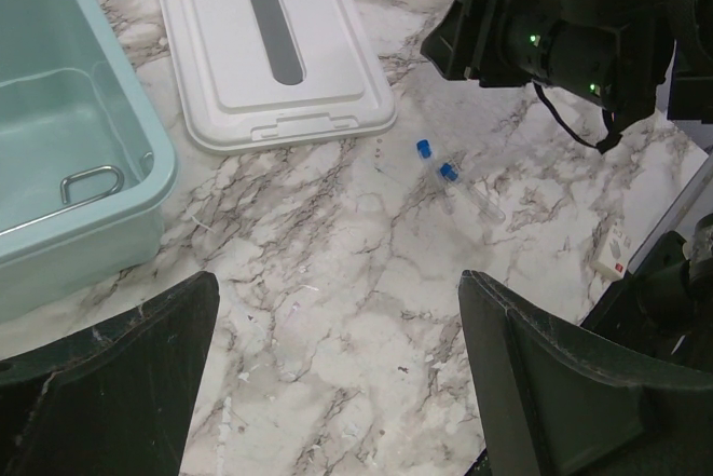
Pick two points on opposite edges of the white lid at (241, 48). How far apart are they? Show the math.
True size ≈ 20.8 cm
Endpoints: (173, 58), (364, 31)
Apparent size = √((364 - 173)² + (58 - 31)²) = 193 px
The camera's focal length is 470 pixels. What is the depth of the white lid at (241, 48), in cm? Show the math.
Depth = focal length · true size / apparent size = 470 · 20.8 / 193 = 50.7 cm
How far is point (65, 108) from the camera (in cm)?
40.9
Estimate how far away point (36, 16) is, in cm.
33.9
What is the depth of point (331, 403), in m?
0.373
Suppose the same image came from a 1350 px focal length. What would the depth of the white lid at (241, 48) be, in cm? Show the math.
Depth = focal length · true size / apparent size = 1350 · 20.8 / 193 = 145.5 cm
